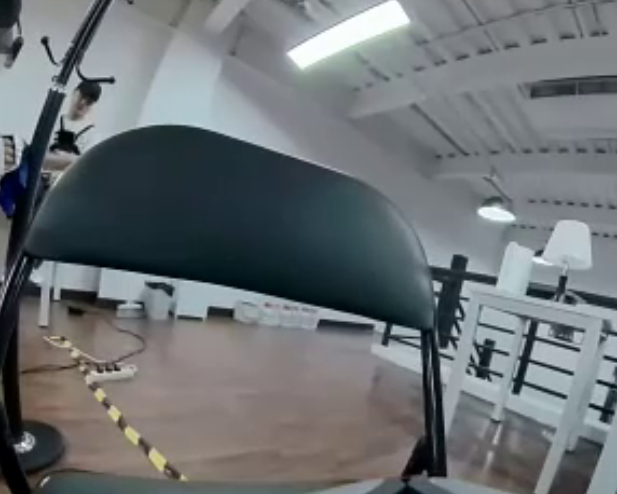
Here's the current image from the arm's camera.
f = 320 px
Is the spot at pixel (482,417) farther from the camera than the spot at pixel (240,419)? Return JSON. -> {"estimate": true}
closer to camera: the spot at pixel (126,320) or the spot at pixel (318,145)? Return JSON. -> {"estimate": "spot at pixel (126,320)"}
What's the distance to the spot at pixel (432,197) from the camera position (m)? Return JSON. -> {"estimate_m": 4.78}
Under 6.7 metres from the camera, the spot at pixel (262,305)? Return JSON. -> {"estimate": true}
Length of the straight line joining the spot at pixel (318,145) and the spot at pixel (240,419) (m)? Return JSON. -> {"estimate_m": 3.20}
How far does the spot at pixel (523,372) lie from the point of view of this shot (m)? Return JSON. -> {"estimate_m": 1.97}
